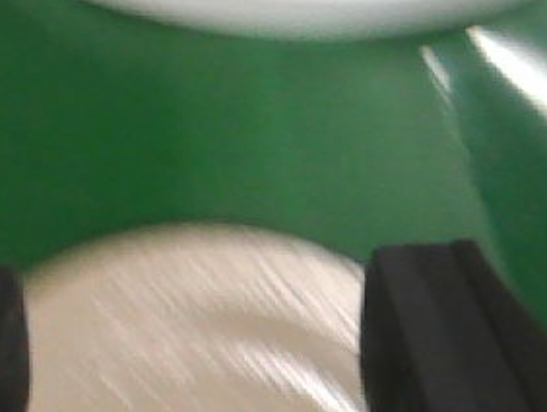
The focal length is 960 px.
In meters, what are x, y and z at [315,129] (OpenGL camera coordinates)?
(0.022, 0.040, -0.502)

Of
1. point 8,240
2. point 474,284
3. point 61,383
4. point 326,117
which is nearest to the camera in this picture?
point 474,284

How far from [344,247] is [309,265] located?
6.0cm

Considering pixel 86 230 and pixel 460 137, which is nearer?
pixel 86 230

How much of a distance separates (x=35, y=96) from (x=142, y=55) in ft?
0.217

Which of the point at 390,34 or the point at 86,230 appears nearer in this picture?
the point at 86,230

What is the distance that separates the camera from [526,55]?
576 mm

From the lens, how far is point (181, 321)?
0.379 meters

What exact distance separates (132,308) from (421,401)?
11.30 inches

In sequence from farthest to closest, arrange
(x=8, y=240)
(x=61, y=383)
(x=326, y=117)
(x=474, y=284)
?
1. (x=326, y=117)
2. (x=8, y=240)
3. (x=61, y=383)
4. (x=474, y=284)

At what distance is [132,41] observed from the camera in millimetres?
521

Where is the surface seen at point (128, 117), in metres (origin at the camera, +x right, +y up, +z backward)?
(-0.073, 0.044, -0.483)

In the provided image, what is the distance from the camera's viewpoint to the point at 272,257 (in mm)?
395

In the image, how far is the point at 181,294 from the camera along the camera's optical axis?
382mm

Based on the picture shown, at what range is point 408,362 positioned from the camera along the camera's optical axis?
0.102 m

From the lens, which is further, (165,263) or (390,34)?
(390,34)

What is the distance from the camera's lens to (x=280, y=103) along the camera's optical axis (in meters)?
0.510

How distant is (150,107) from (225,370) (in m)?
0.166

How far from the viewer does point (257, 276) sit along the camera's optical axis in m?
0.391

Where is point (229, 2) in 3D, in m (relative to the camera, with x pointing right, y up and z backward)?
(-0.023, 0.111, -0.519)

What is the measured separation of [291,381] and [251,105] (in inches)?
6.86

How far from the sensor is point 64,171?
17.83 inches

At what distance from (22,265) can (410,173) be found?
7.80 inches
